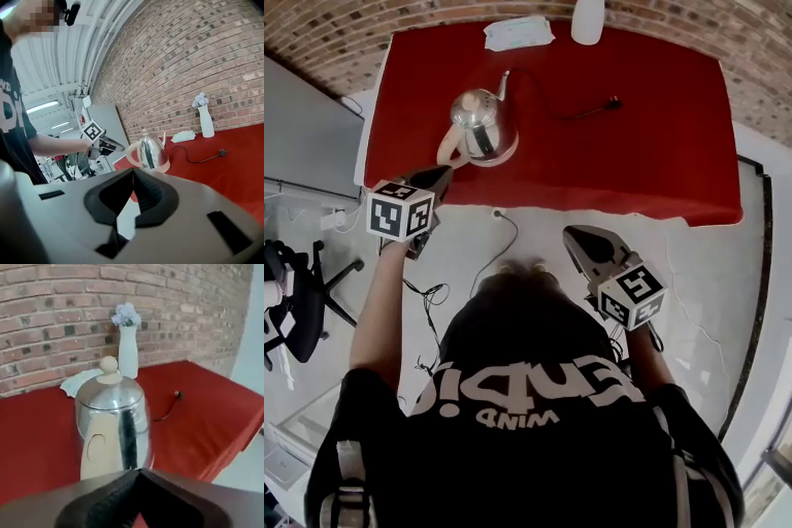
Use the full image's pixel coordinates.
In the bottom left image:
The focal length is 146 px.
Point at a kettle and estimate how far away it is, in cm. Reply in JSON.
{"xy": [110, 423], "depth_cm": 16.7}
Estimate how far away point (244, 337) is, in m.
1.318
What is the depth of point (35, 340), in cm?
49.7
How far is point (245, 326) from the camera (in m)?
1.274
